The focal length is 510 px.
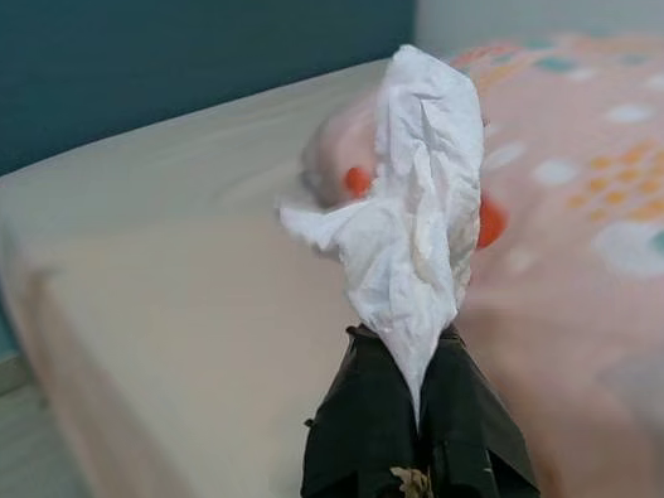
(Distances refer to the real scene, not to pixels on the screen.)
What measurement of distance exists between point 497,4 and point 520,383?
890 millimetres

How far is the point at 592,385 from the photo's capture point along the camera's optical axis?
156 mm

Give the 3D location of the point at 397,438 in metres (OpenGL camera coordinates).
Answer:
(0.009, -0.025, -0.067)

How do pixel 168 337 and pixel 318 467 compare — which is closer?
pixel 318 467

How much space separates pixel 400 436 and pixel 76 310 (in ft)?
1.260

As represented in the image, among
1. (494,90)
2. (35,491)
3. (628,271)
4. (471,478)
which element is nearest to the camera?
(471,478)

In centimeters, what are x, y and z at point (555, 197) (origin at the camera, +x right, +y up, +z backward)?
(9.3, 2.1, -21.1)

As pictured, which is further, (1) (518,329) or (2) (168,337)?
(2) (168,337)

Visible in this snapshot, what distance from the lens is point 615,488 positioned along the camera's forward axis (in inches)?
5.66

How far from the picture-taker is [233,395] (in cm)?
29.6

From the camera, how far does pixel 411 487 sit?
6.3cm

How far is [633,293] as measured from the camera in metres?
0.162

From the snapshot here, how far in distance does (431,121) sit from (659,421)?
0.105 m

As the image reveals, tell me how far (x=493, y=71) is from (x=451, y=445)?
29.7cm

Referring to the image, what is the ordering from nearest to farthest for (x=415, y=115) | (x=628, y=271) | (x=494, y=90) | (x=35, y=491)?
(x=415, y=115) < (x=628, y=271) < (x=494, y=90) < (x=35, y=491)

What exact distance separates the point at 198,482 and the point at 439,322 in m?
0.216

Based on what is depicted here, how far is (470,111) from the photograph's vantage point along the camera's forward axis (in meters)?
0.116

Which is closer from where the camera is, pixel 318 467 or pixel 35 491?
pixel 318 467

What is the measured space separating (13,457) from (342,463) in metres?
0.952

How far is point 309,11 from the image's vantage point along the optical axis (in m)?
0.876

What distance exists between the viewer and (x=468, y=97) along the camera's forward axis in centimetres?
11.7

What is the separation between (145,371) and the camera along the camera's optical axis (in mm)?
325

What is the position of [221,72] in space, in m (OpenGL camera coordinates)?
(-0.176, 0.282, -0.835)
